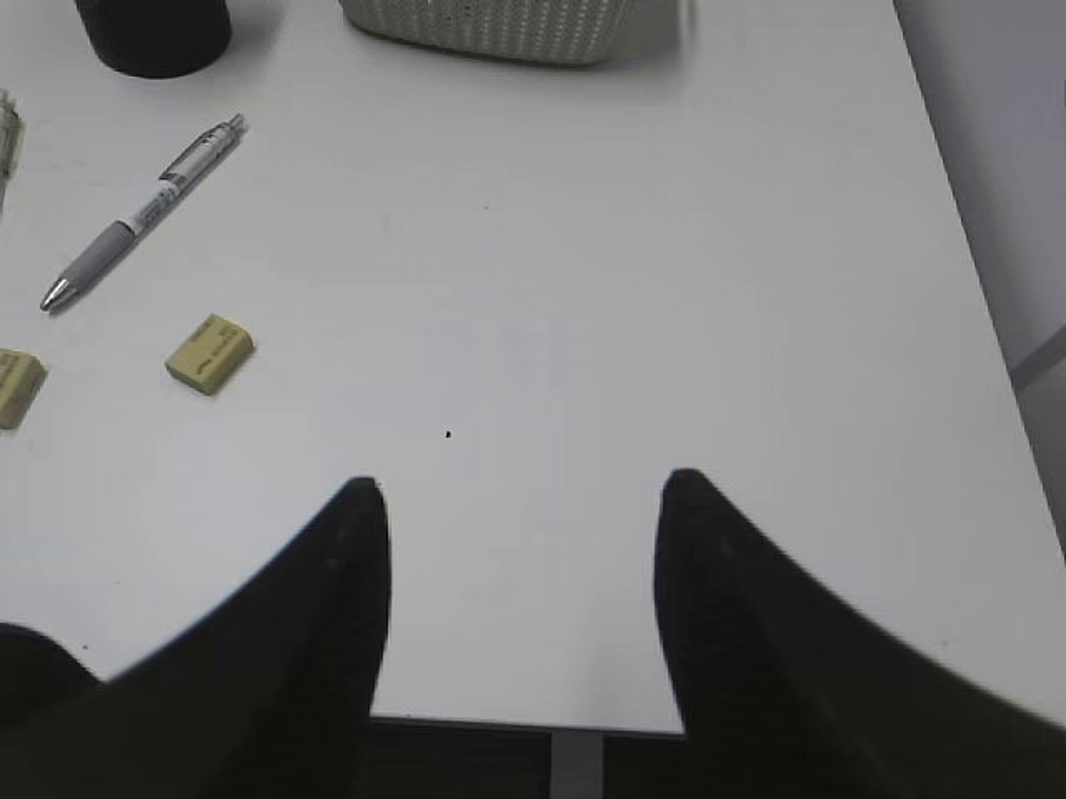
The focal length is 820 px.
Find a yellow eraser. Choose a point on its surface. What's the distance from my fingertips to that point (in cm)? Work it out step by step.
Where the fingertips would meet: at (528, 540), depth ≈ 12.1 cm
Yellow eraser: at (220, 345), depth ≈ 35.5 cm
Forward = object depth - fingertip depth = 35.5 - 12.1 = 23.4 cm
Right of the fingertips ≈ -13.5 cm
Down from the fingertips ≈ -3.5 cm
Distance = √(forward² + right² + down²) = √(23.4² + (-13.5)² + (-3.5)²) = 27.2 cm
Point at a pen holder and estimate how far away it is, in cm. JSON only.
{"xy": [142, 37], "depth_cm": 42.8}
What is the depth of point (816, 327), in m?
0.410
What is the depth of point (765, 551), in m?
0.095
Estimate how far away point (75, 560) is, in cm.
31.3
